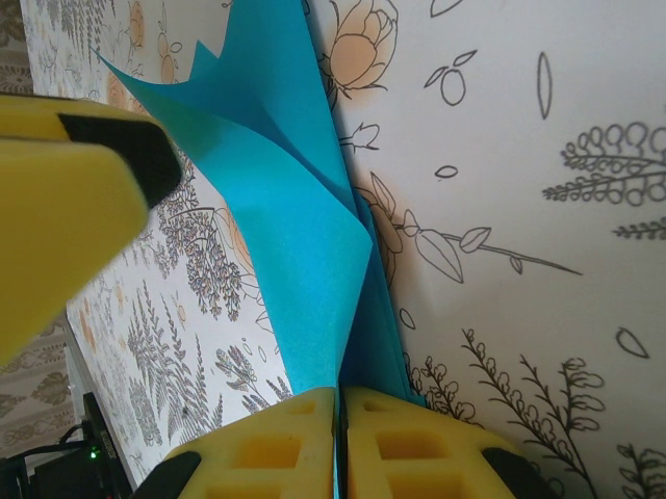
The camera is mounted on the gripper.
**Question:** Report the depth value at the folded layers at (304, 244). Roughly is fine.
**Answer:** From the lens, the folded layers at (304, 244) is about 4 inches away.

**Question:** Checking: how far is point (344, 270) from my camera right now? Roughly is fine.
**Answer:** The camera is separated from point (344, 270) by 4 inches.

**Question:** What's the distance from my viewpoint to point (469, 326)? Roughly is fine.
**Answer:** Seen from the camera, point (469, 326) lies at a depth of 3 inches.

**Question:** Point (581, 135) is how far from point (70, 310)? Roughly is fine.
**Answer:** The direct distance between point (70, 310) and point (581, 135) works out to 25 inches.

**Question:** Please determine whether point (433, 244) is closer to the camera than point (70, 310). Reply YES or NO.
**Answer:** YES

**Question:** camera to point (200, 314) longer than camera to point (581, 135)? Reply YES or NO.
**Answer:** YES

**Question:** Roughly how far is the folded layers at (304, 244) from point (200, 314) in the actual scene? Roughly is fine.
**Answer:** In the real scene, the folded layers at (304, 244) and point (200, 314) are separated by 4 inches, point to point.

